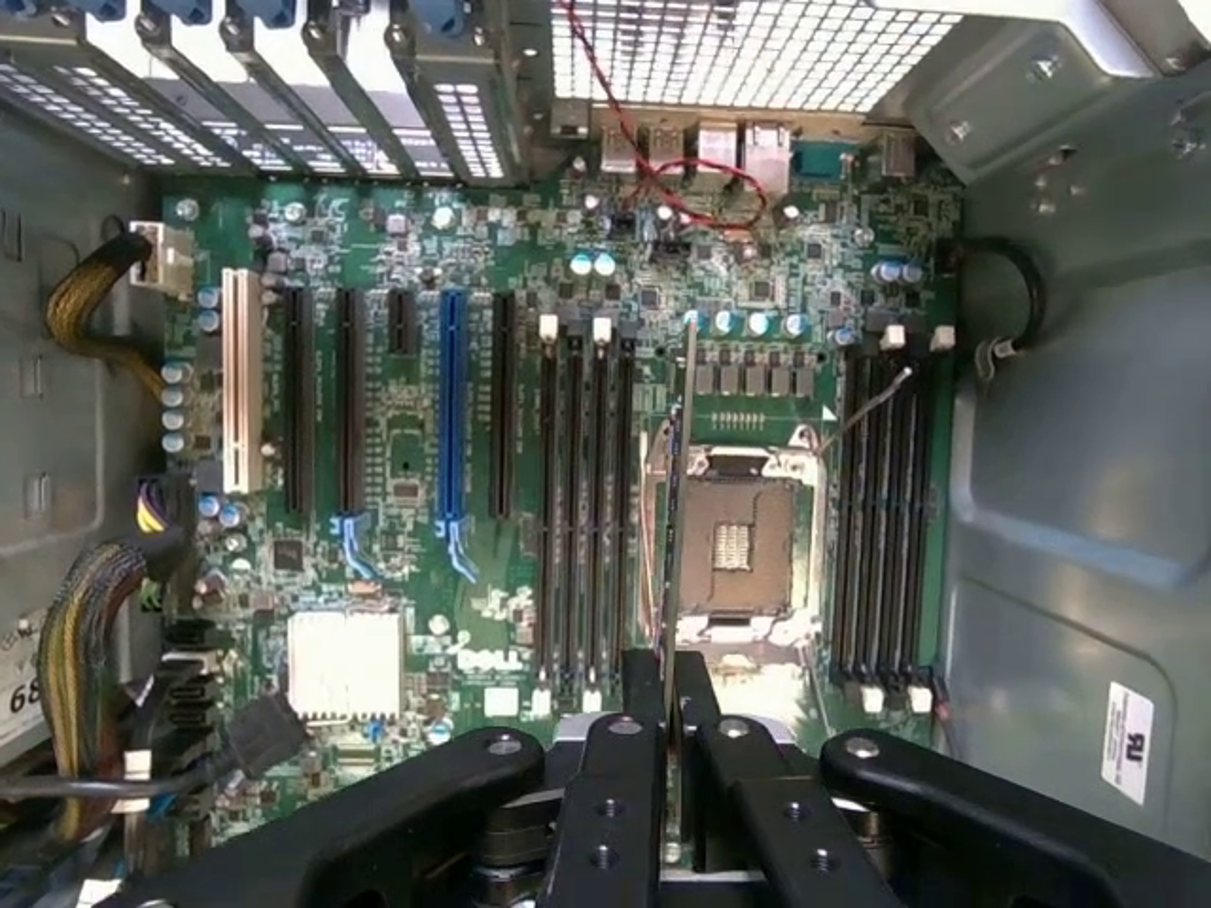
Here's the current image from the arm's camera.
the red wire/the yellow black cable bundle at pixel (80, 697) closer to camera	The yellow black cable bundle.
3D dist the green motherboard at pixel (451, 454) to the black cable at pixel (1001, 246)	22.1 centimeters.
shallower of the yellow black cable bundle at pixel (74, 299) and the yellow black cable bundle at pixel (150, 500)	The yellow black cable bundle at pixel (74, 299).
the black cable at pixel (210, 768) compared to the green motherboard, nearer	The black cable.
